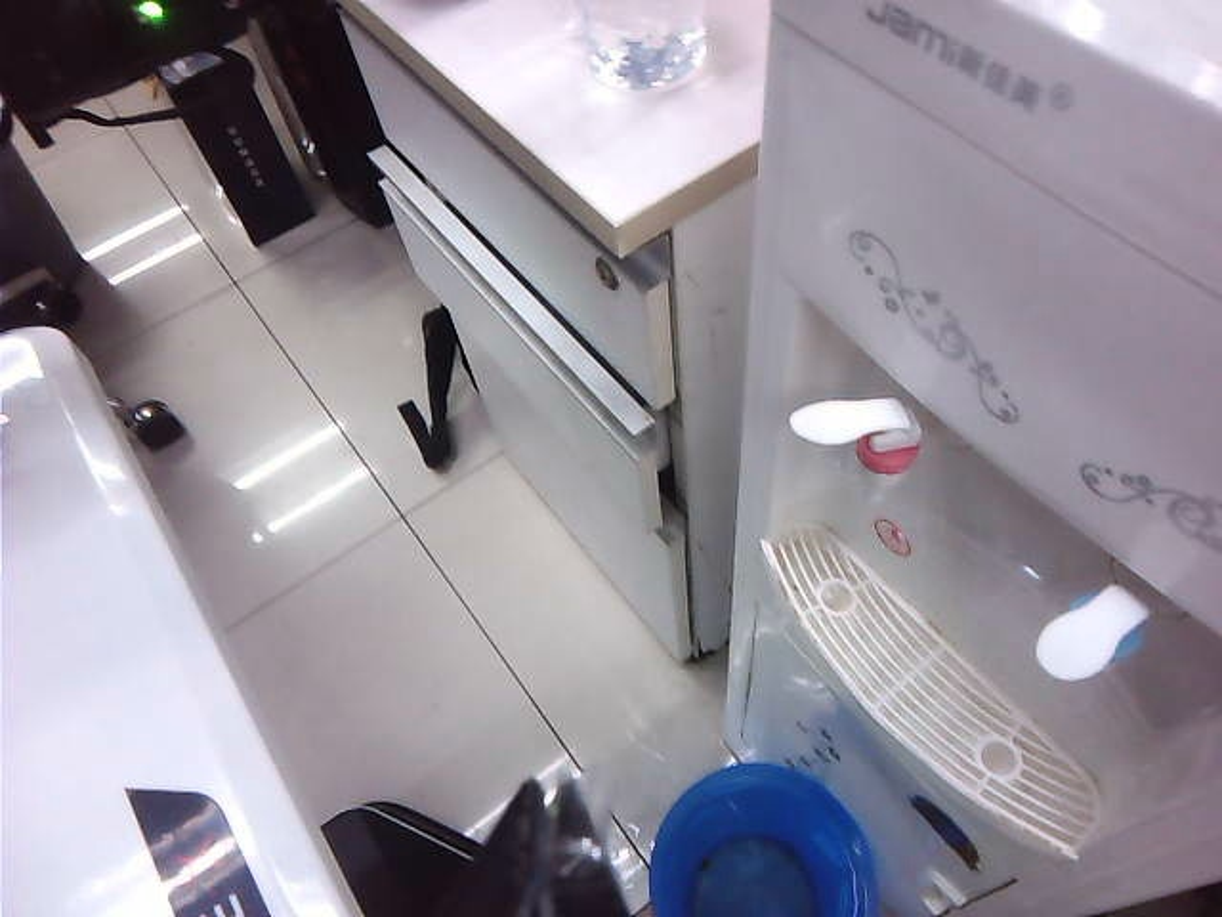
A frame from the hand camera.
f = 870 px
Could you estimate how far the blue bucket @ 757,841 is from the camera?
87.2 centimetres, roughly.
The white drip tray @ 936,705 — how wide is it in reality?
That'd be about 6.1 centimetres.
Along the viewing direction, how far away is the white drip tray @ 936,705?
Its depth is about 48.9 centimetres.
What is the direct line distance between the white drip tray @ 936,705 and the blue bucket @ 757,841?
That's roughly 45.8 centimetres.
